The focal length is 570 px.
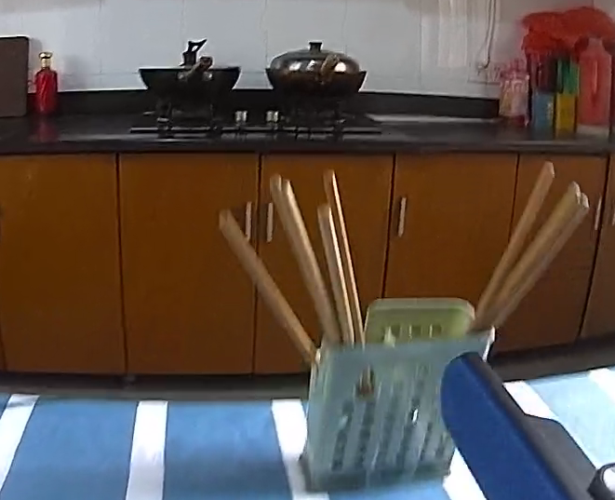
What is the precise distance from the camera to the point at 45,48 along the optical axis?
1796mm

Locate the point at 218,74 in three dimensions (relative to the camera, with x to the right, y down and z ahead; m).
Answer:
(-0.249, -0.505, 1.575)

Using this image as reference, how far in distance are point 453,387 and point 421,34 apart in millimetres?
2148

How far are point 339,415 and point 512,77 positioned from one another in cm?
199.2

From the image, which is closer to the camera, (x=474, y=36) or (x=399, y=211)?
(x=399, y=211)

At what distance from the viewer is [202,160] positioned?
4.826 feet

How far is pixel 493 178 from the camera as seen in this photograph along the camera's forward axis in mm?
1656

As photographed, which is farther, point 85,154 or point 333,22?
point 333,22

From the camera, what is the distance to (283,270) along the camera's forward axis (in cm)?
161.3

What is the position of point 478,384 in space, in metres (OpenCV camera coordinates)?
(0.034, 0.026, 0.107)

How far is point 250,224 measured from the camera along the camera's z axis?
1.552m

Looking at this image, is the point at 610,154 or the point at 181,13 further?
the point at 181,13

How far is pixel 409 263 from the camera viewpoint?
66.34 inches

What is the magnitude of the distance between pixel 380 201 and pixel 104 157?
2.511 ft

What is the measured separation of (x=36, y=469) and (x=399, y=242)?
4.422 ft

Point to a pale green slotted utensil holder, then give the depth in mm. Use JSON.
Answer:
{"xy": [383, 405], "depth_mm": 420}

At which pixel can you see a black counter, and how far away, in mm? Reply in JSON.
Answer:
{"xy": [304, 135], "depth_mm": 1549}

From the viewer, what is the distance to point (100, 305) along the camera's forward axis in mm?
1542

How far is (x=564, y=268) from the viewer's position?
1.809 m
